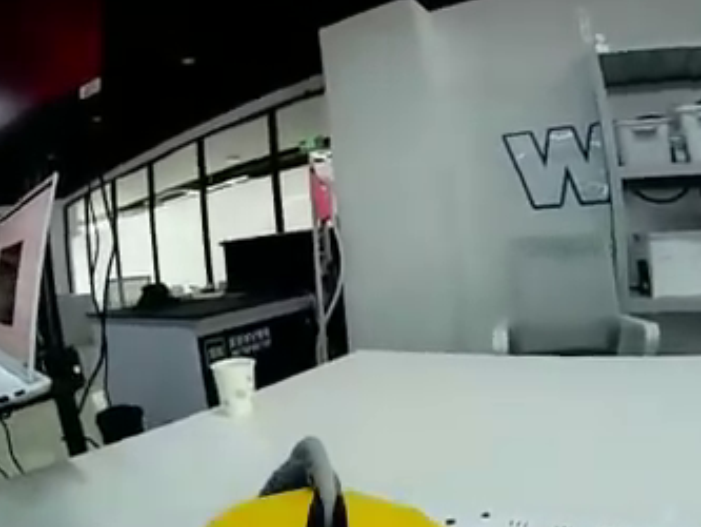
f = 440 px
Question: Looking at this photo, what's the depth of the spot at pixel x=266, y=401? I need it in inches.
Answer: 28.9 inches, roughly.

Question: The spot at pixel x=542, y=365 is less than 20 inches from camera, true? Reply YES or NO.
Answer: NO

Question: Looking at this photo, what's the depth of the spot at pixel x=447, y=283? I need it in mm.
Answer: The camera is 2454 millimetres from the spot at pixel x=447, y=283.

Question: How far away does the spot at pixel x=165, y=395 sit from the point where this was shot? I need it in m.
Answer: Approximately 2.215 metres.

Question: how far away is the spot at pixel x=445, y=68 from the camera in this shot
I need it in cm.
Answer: Around 254.2 centimetres.

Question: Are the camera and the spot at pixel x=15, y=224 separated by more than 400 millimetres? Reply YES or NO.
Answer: YES

